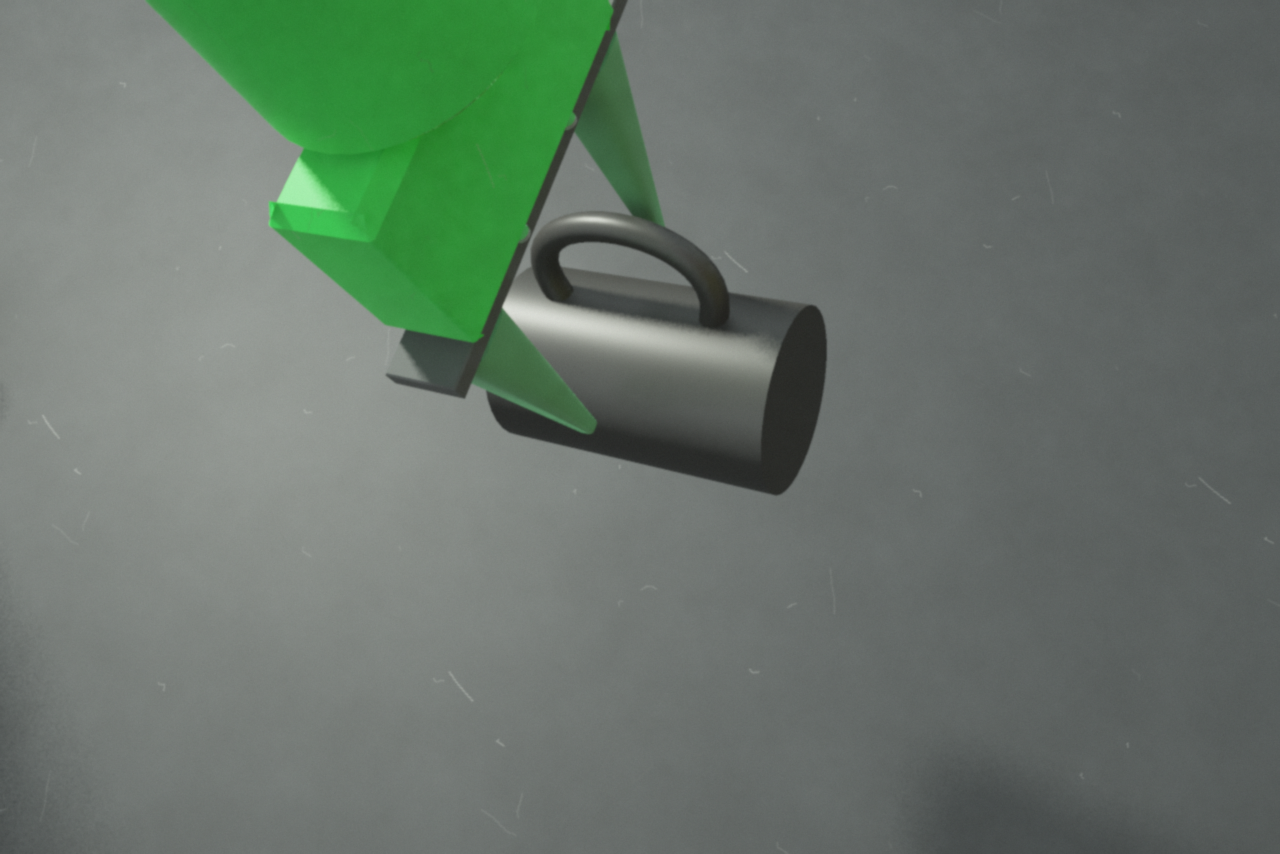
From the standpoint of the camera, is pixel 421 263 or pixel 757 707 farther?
pixel 757 707

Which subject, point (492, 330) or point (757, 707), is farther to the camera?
point (757, 707)

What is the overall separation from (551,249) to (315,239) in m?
0.137

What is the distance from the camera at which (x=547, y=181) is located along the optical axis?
26.8 centimetres

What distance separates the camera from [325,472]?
2.113 feet

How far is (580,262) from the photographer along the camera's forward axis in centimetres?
69.5

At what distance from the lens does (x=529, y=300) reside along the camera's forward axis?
370mm

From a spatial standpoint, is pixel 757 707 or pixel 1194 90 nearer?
pixel 757 707

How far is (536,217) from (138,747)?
0.468m

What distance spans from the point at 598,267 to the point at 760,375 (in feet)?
1.248

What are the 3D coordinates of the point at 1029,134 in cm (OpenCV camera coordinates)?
(26.8, -20.1, 71.9)

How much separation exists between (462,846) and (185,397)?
332 millimetres

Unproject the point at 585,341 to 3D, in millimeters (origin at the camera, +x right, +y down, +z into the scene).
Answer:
(-19, -29, 355)

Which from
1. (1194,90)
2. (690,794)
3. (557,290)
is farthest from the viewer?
(1194,90)

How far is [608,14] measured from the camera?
0.272m

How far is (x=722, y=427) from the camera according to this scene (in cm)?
33.6

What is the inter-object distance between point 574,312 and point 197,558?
378 millimetres

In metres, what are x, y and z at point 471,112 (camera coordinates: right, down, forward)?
(-0.037, -0.069, 0.228)

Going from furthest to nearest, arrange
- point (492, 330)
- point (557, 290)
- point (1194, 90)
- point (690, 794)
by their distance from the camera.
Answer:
point (1194, 90) → point (690, 794) → point (557, 290) → point (492, 330)

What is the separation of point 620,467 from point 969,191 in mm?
304

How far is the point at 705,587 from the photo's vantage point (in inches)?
23.81

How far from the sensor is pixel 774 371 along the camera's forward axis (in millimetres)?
330

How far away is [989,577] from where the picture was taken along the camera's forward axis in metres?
0.599
